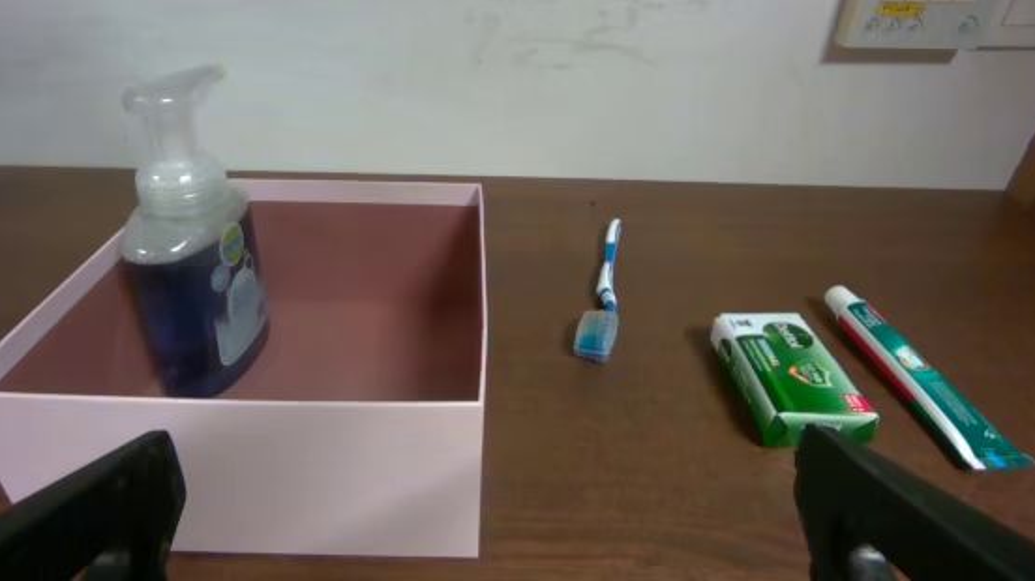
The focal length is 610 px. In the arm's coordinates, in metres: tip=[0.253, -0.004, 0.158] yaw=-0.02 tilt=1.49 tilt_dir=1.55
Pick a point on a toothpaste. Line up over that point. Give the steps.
Toothpaste: at (985, 450)
Going straight down, the gripper lands: below the picture
Error right in the picture: about 0.265 m
Error up in the picture: about 0.153 m
Picture right, in the arm's axes = (cos(yaw), sin(yaw)) = (cos(-0.02), sin(-0.02)) = (1.000, -0.020)
Picture up, in the arm's axes = (-sin(yaw), cos(yaw)) = (0.020, 1.000)
Move = error right * picture right + error up * picture up = 0.265 * (1.000, -0.020) + 0.153 * (0.020, 1.000) = (0.268, 0.148) m
New position = tip + move = (0.253, -0.004) + (0.268, 0.148) = (0.521, 0.144) m
Distance to move = sqrt(0.268^2 + 0.148^2) = 0.306 m
Lined up to begin with (within 0.02 m)? 0.306 >= 0.02, so no
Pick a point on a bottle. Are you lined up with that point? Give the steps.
Bottle: at (188, 244)
Going straight down, the gripper lands: below the picture
Error right in the picture: about -0.139 m
Error up in the picture: about 0.193 m
Picture right, in the arm's axes = (cos(yaw), sin(yaw)) = (cos(-0.02), sin(-0.02)) = (1.000, -0.020)
Picture up, in the arm's axes = (-sin(yaw), cos(yaw)) = (0.020, 1.000)
Move = error right * picture right + error up * picture up = -0.139 * (1.000, -0.020) + 0.193 * (0.020, 1.000) = (-0.135, 0.196) m
New position = tip + move = (0.253, -0.004) + (-0.135, 0.196) = (0.118, 0.192) m
Distance to move = sqrt((-0.135)^2 + 0.196^2) = 0.238 m
Lined up (within 0.02 m)? 0.238 >= 0.02, so no
